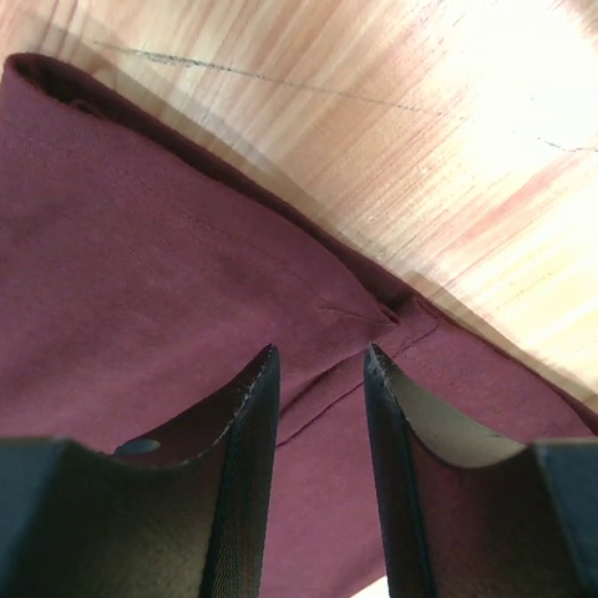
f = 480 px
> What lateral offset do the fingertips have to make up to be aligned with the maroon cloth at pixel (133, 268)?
5.8 cm to the left
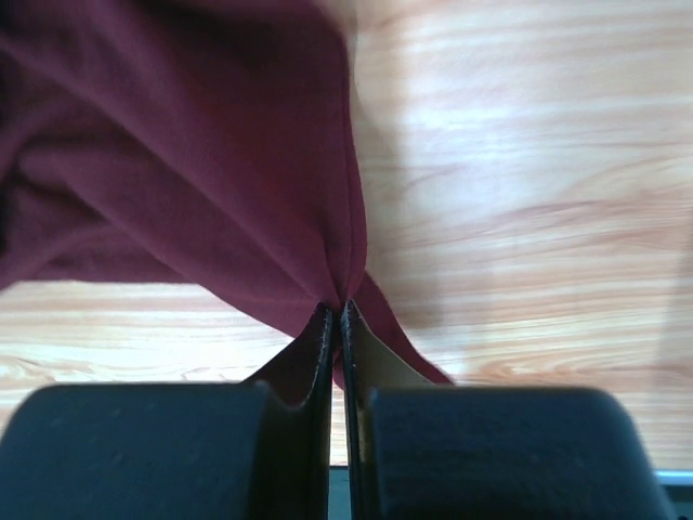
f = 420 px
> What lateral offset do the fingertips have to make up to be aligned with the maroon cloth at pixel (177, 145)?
7.1 cm to the left
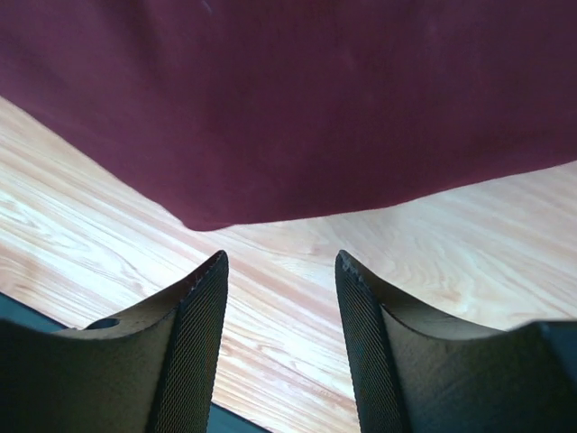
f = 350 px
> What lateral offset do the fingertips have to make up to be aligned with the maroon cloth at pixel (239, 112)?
2.1 cm to the left
